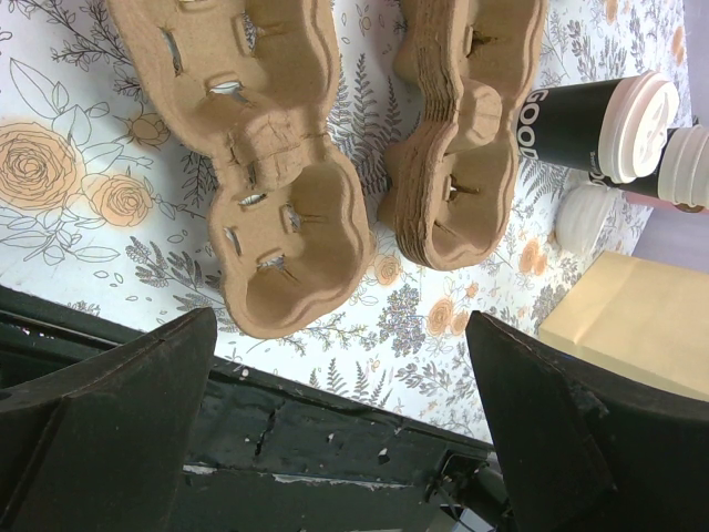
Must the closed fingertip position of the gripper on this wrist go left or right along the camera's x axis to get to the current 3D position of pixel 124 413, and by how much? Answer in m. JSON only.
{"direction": "left", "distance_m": 0.044}

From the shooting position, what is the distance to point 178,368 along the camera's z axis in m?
0.118

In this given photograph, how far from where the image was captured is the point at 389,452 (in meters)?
0.459

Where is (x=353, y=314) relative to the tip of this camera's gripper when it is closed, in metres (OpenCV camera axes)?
(0.008, 0.018, 0.211)

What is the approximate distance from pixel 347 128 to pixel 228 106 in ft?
0.327

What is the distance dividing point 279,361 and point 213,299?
3.07 inches

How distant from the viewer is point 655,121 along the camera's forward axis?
356mm

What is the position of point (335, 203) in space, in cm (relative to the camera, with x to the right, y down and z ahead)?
(-0.7, -4.1, 26.8)

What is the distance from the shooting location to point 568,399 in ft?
0.274

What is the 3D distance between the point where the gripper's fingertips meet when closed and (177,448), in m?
0.063

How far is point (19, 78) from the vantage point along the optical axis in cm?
18.4

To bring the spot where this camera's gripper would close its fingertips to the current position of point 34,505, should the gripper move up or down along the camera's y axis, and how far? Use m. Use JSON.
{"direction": "down", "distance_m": 0.019}

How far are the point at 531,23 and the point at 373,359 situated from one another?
0.949 ft

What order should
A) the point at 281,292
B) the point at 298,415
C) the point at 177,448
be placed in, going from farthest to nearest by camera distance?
the point at 298,415
the point at 281,292
the point at 177,448

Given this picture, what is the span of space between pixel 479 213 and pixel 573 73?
26.8 cm

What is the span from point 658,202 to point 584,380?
74.1 centimetres

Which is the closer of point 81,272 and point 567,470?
point 567,470

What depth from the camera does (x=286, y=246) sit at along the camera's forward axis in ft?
0.966

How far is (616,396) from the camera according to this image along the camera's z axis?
0.249 ft

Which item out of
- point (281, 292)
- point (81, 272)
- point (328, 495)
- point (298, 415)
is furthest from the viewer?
point (328, 495)

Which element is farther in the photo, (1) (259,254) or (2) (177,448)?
(1) (259,254)

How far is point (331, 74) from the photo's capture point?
231mm

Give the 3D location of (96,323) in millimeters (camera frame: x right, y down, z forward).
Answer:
(-135, 29, 233)

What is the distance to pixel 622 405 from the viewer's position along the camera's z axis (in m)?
0.070

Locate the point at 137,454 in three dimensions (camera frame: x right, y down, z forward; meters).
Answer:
(-0.046, 0.041, 0.095)

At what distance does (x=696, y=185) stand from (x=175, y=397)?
564mm

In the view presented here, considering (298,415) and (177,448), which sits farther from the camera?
(298,415)
